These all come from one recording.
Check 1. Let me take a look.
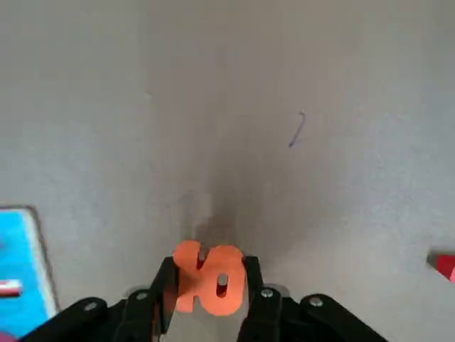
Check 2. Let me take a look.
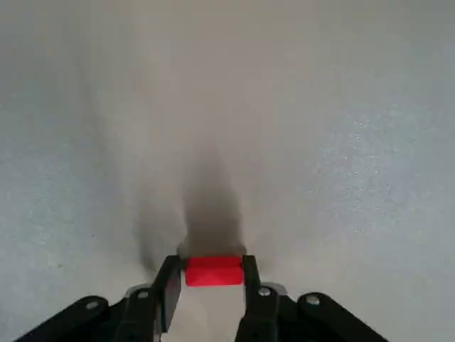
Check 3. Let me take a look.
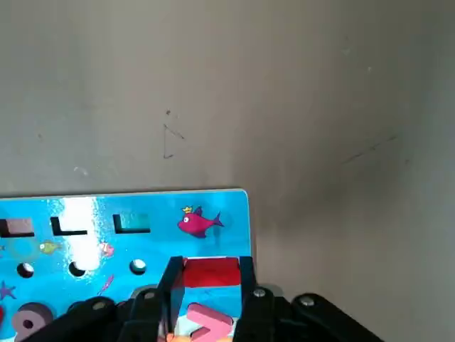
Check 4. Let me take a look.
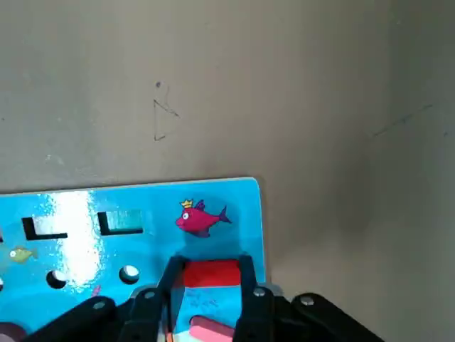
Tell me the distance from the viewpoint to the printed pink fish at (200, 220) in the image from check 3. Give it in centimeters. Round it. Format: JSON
{"result_cm": 19}
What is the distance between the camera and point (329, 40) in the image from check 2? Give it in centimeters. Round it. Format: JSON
{"result_cm": 14}
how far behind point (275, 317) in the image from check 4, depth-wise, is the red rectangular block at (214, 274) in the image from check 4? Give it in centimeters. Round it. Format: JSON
{"result_cm": 6}
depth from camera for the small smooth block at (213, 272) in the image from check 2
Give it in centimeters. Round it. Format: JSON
{"result_cm": 15}
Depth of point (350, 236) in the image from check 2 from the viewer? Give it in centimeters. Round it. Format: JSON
{"result_cm": 16}
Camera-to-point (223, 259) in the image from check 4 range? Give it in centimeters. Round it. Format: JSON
{"result_cm": 16}
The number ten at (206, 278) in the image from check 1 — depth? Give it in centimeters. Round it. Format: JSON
{"result_cm": 14}
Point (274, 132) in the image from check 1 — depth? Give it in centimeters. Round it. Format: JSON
{"result_cm": 16}
